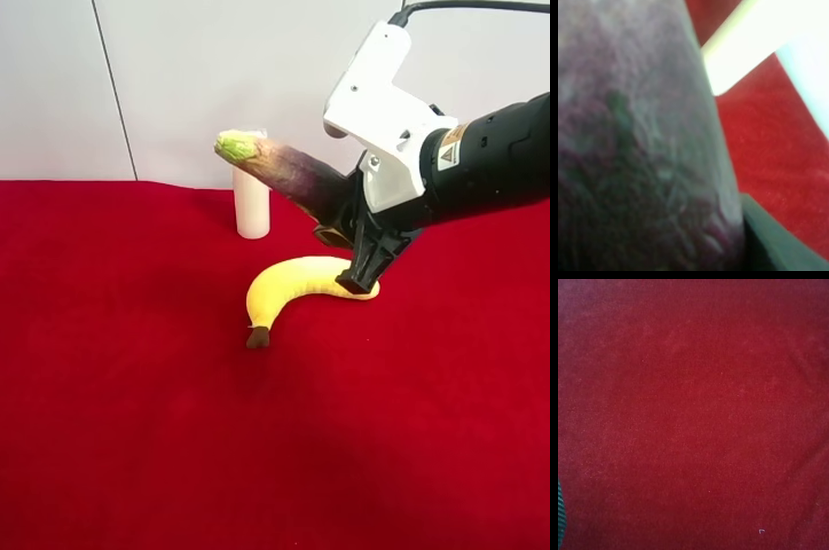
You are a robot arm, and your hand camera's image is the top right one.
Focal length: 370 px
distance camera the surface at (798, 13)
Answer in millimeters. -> 249
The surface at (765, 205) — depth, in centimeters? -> 37.0
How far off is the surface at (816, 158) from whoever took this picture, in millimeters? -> 420
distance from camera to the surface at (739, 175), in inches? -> 14.5
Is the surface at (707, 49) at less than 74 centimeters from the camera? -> Yes.
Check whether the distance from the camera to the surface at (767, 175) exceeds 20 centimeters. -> Yes.
